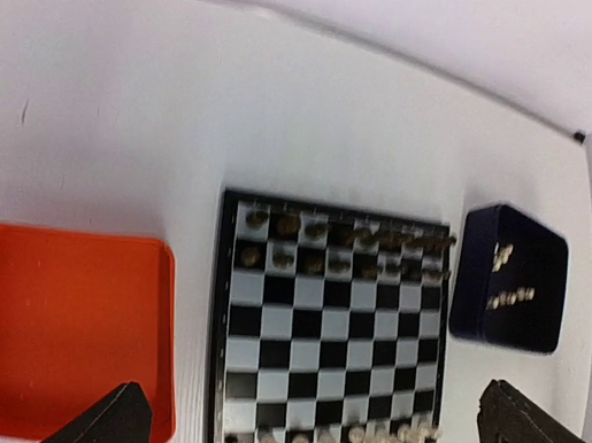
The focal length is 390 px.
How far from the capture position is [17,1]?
1.086 ft

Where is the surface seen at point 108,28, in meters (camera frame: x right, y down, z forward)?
(-0.213, -0.215, 0.369)

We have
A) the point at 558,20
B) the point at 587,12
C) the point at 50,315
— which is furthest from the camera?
the point at 558,20

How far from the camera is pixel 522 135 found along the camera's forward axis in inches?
23.07

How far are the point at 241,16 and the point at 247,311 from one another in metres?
0.34

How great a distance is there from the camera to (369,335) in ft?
1.33

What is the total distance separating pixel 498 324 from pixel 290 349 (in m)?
0.32

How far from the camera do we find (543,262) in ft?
1.75

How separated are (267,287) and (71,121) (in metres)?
0.26

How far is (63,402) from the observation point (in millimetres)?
301

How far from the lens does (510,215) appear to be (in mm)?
473

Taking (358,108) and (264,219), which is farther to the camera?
(358,108)

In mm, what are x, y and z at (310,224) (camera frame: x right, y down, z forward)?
(15, 3, 400)

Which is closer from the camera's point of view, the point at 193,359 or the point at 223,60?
the point at 193,359

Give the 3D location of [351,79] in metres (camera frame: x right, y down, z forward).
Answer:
(0.069, -0.179, 0.469)

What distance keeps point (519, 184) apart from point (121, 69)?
0.59 meters

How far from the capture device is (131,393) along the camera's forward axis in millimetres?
90

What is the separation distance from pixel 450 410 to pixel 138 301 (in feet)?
1.33

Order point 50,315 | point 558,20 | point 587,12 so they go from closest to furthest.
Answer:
point 50,315, point 587,12, point 558,20

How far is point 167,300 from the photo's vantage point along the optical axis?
12.61 inches

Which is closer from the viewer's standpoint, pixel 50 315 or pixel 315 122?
pixel 50 315

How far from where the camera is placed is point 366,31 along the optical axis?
19.63 inches

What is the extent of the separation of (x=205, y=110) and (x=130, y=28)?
0.14 metres
